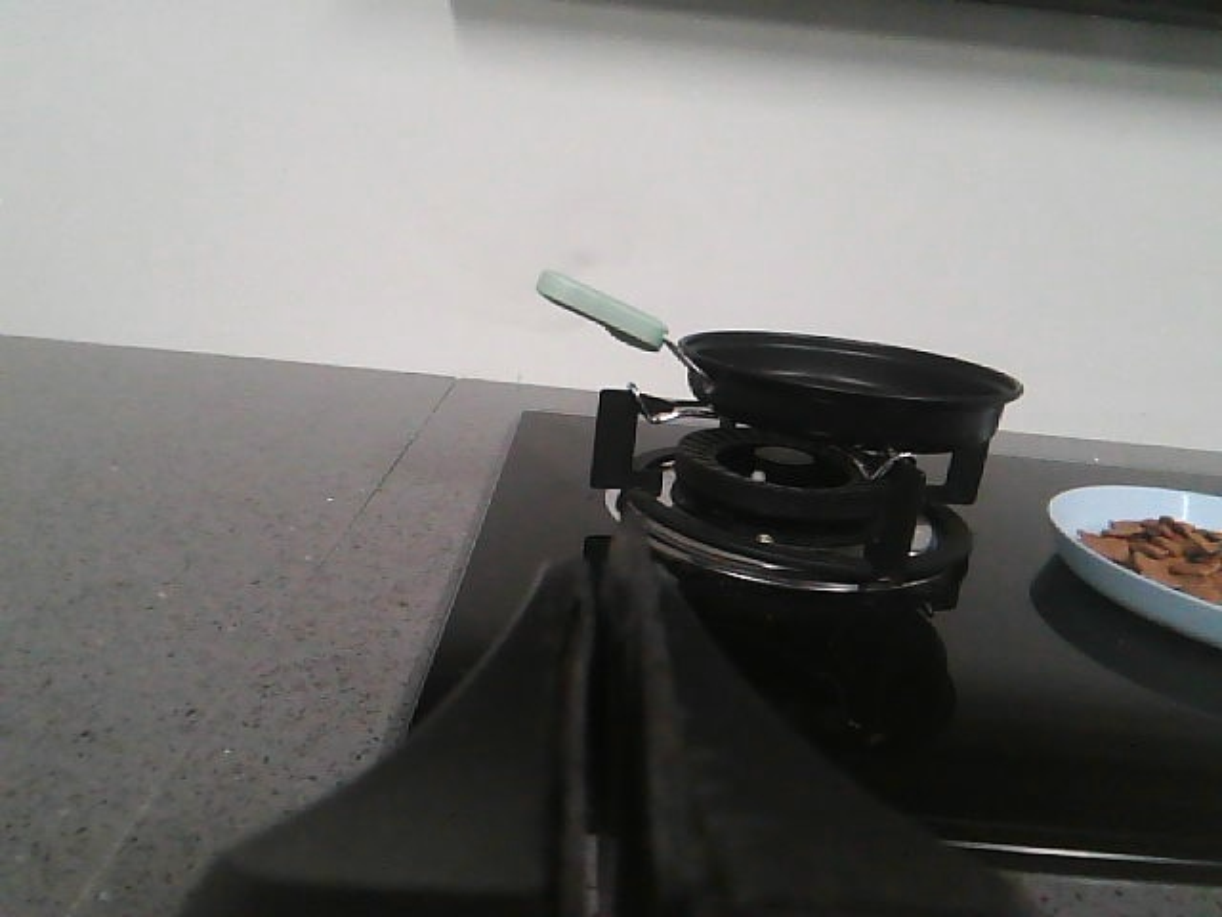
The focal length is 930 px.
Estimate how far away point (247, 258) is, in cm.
73.1
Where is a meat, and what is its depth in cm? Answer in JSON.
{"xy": [1159, 547], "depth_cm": 46.4}
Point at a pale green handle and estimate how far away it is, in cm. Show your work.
Pixel: (602, 308)
Edge pixels: (539, 279), (667, 343)
Apparent span = sqrt((667 - 539)**2 + (343 - 279)**2) = 143 px
Real span ~ 6.6 cm
Depth = focal length * real span / apparent span = 930 * 6.6 / 143 = 42.9 cm
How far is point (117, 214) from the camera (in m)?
0.72
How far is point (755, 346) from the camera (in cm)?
53.9
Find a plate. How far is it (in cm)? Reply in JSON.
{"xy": [1089, 512], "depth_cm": 52.2}
